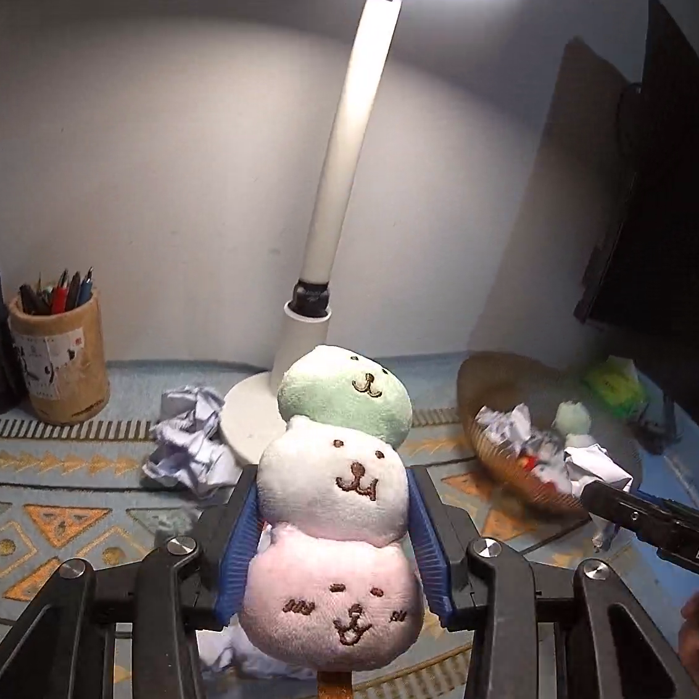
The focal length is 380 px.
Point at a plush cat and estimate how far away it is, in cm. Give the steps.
Pixel: (330, 386)
Edge pixels: (283, 377), (411, 408)
Size in the image = sqrt((411 - 283)**2 + (408 - 377)**2) = 132 px
Physical size ~ 5.0 cm
Distance from the camera = focal length * physical size / size in the image = 380 * 5.0 / 132 = 14.4 cm
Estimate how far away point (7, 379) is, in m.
0.30
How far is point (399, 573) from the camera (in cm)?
9.6
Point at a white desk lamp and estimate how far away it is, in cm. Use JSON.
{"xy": [252, 422], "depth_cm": 36.6}
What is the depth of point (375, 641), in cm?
8.2
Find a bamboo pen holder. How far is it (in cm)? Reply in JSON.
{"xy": [60, 350], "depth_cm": 27.7}
